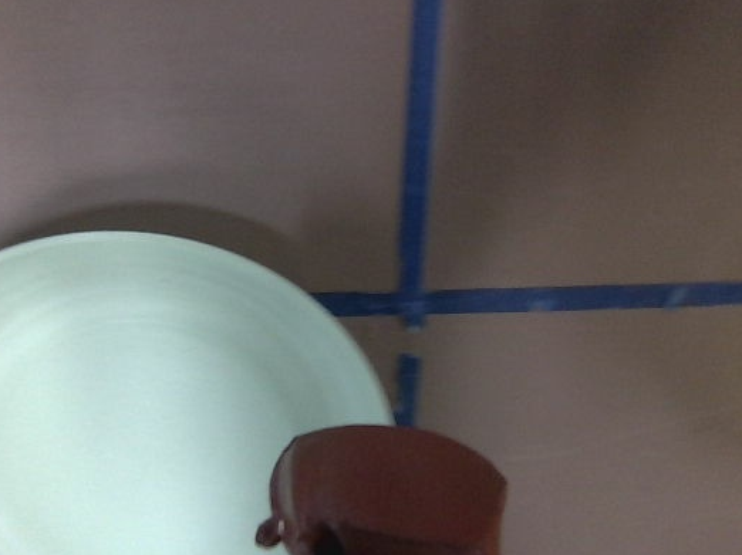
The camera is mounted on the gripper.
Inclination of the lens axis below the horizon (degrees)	72 deg
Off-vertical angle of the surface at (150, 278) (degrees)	61 deg
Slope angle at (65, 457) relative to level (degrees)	2 deg
